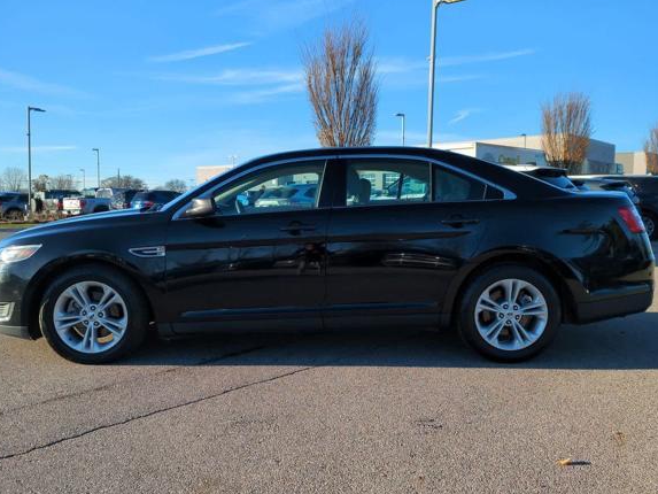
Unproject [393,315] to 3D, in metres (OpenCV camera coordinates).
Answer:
(0.50, 0.54, 4.49)

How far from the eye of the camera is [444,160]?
15.2ft

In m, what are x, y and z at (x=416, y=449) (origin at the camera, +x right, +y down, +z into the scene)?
(0.47, 1.08, 3.05)

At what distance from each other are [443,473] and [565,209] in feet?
8.54

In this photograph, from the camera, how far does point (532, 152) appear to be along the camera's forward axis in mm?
42431

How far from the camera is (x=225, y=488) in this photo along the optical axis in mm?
2654

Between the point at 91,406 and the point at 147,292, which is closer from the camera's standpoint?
the point at 91,406

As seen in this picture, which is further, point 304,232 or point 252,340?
point 252,340

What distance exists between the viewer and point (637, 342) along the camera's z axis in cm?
521

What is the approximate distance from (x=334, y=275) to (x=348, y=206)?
557 mm

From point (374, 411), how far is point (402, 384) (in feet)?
1.82

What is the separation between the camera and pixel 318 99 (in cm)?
1859

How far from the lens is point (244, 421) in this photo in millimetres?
3399

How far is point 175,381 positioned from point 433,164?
2.59 meters

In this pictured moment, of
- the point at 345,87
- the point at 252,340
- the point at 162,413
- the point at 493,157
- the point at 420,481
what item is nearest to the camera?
the point at 420,481

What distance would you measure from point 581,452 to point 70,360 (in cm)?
367

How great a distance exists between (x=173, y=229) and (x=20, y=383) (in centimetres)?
156

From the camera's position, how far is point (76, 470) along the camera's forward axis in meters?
2.81

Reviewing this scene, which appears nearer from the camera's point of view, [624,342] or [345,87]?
[624,342]

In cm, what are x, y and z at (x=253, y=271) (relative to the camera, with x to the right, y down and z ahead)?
(-58, 19, 436)

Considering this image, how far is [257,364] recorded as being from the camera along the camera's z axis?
4.45 metres

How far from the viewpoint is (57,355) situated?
4702mm

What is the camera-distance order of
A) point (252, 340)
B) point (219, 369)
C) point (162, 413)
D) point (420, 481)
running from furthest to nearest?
point (252, 340), point (219, 369), point (162, 413), point (420, 481)
